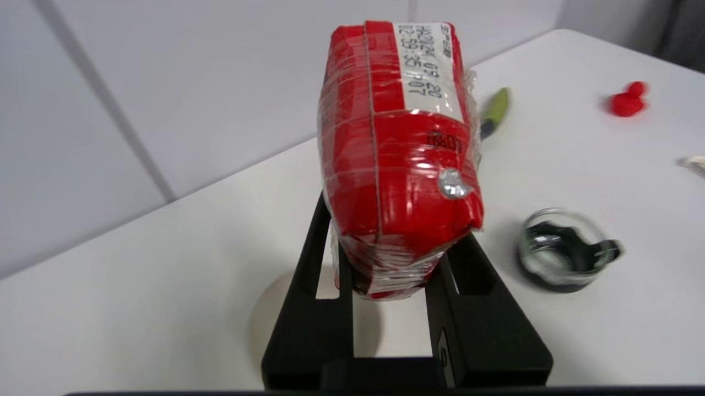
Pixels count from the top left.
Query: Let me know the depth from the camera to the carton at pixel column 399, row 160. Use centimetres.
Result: 6.4
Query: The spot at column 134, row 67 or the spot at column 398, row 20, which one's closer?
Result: spot at column 134, row 67
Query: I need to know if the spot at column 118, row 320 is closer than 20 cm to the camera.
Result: No.
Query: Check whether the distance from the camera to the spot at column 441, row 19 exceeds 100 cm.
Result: No.
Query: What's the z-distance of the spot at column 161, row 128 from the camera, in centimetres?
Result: 40.8
